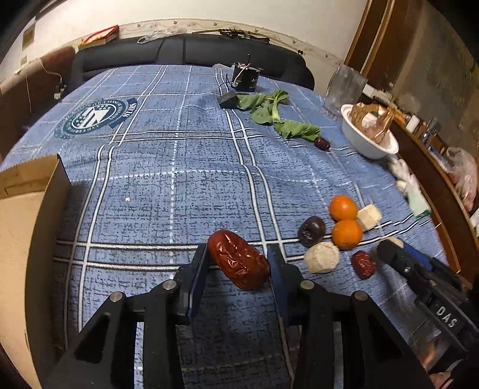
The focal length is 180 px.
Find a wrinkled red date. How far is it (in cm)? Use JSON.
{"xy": [239, 265], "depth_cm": 10.4}
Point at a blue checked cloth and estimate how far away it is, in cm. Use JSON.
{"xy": [180, 179], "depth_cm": 16.1}
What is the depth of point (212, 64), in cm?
89.6
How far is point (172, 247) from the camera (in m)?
0.12
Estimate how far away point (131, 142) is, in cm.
18.2
